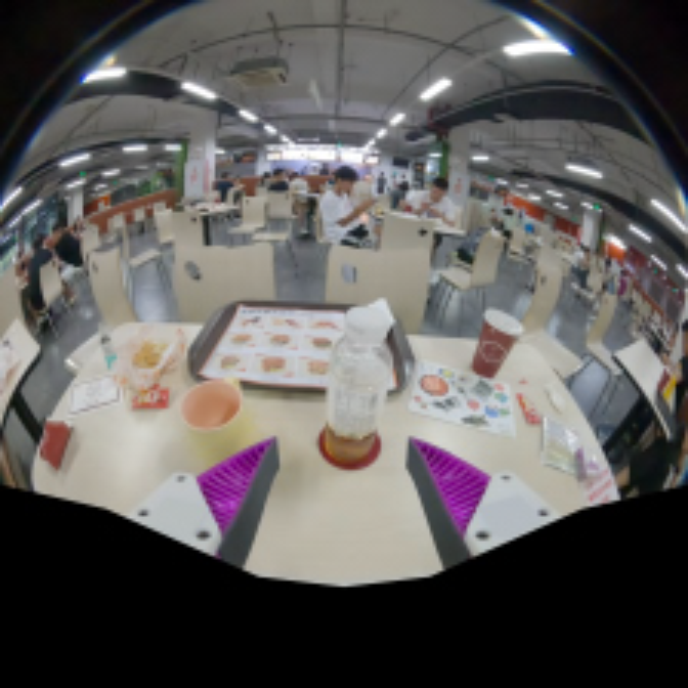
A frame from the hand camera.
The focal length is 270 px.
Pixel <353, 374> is 0.16 meters above the tabletop.
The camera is 0.33 meters above the tabletop.
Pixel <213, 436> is 0.08 meters above the tabletop.
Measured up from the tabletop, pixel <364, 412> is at 0.11 meters.
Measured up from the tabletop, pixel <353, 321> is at 0.21 meters.
